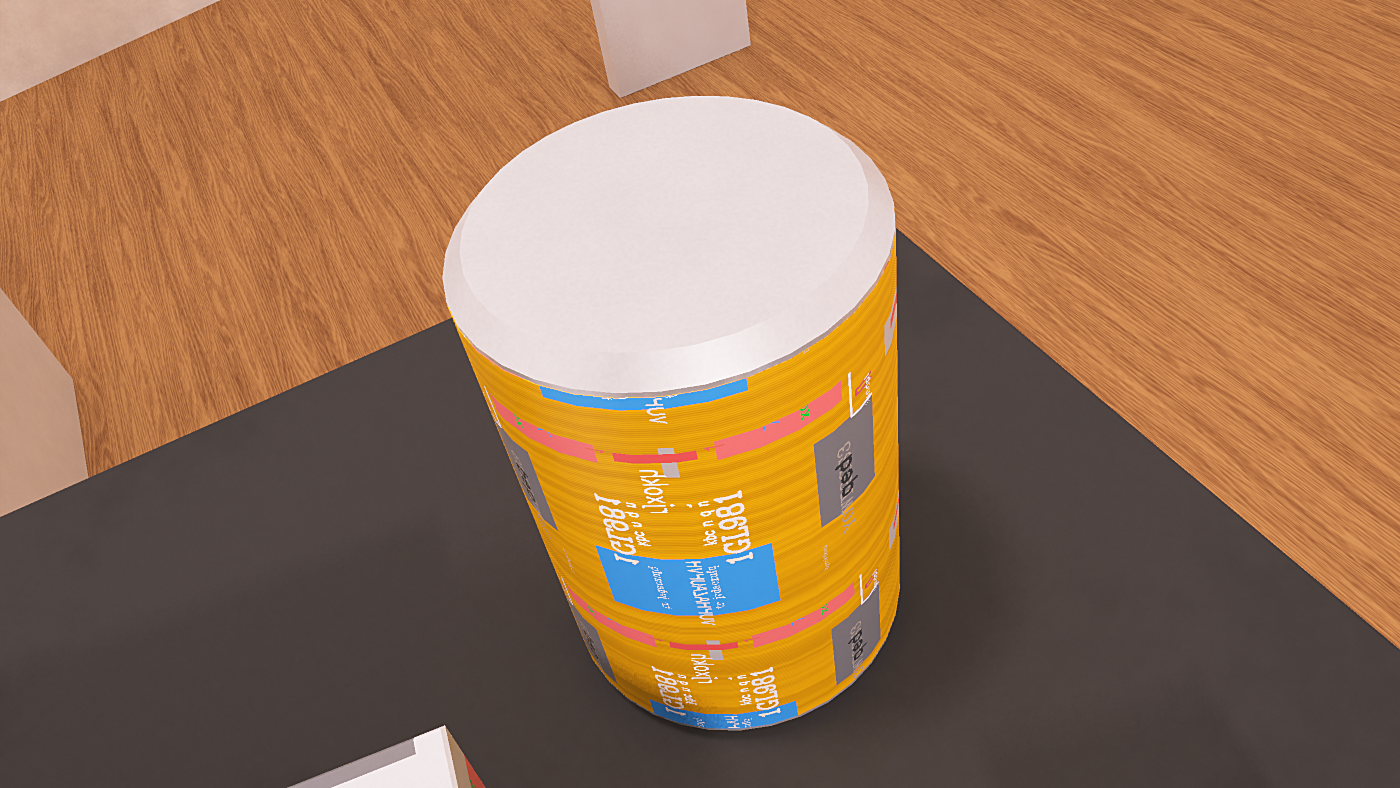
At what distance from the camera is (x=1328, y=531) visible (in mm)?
1300

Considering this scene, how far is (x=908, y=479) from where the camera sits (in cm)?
26.9

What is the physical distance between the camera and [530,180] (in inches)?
7.30

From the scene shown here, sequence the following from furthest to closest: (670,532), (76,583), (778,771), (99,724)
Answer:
(76,583)
(99,724)
(778,771)
(670,532)

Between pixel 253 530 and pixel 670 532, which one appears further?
pixel 253 530

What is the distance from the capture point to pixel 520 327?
0.524ft

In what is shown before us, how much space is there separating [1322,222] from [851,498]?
5.805 feet

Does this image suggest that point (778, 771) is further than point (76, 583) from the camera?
No

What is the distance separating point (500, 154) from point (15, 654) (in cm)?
193.6

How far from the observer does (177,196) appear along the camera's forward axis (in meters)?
2.176

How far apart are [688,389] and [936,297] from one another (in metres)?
0.176

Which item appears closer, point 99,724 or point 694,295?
point 694,295

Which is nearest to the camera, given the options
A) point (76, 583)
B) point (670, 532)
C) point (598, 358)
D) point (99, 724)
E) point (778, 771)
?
point (598, 358)

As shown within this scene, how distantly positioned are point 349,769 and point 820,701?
0.304 ft

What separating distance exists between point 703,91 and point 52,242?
1306mm

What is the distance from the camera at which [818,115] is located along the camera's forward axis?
2060mm

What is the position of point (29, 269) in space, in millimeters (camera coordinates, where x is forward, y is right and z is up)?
(2069, -1272, 236)

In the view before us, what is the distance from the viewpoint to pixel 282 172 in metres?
2.184

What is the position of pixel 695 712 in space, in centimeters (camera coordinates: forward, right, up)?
(22.2, -0.1, -6.5)

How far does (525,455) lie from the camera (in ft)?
0.588

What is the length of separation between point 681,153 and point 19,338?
1785 millimetres

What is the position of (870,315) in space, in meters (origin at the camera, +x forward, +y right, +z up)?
(0.165, 0.026, 0.012)

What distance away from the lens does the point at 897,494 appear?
0.706 feet
